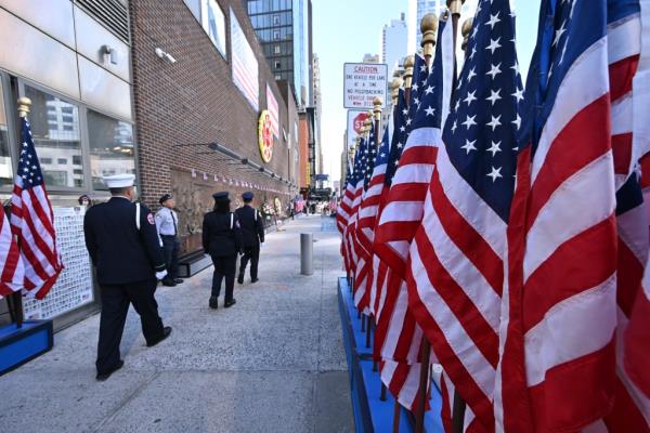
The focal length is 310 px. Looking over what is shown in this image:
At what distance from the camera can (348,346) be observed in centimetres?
316

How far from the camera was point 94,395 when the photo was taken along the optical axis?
2.76m

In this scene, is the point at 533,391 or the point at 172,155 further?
the point at 172,155

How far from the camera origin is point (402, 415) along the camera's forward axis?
200 cm

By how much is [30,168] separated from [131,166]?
9.18 feet

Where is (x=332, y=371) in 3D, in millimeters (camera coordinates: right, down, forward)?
(70, 1549, 3092)

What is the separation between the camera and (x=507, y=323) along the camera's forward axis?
1.02 metres

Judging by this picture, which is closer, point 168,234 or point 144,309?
point 144,309

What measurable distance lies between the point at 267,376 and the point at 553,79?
3120mm

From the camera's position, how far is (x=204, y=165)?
30.7 feet

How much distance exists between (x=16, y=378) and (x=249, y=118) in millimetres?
13977

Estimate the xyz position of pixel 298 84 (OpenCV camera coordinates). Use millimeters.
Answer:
(-5084, -25212, 59438)

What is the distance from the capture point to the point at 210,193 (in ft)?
32.9

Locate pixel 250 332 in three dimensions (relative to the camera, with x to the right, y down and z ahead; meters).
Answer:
(-0.96, 1.50, 4.00)

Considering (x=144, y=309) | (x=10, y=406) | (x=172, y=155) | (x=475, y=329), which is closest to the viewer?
(x=475, y=329)

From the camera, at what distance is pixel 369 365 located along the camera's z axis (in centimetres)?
251

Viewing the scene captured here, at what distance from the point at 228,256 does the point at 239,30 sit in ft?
42.3

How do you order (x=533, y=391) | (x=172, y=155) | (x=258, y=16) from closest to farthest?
(x=533, y=391) → (x=172, y=155) → (x=258, y=16)

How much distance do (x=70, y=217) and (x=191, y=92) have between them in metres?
5.31

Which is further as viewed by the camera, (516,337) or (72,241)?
(72,241)

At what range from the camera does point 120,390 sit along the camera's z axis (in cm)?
283

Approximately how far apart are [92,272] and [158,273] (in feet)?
7.73

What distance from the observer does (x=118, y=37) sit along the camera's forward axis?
19.2ft
